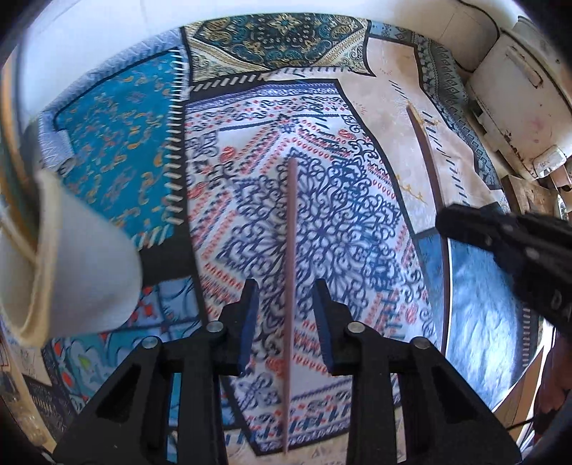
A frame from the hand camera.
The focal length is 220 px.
[request] How far away does the point at (343,276) sit from the point where this was shot, in cm? Reply in plain English.
[reply] Around 14.9 cm.
[request] Now find how far the point at (345,353) is from the point at (453,120). (in cm) Reply in plain English.
[reply] approx 35.8 cm
[request] Find the distance between the point at (343,276) and the point at (230,257). (in cm) Reply in plain English.
[reply] Best guess: 8.0 cm.
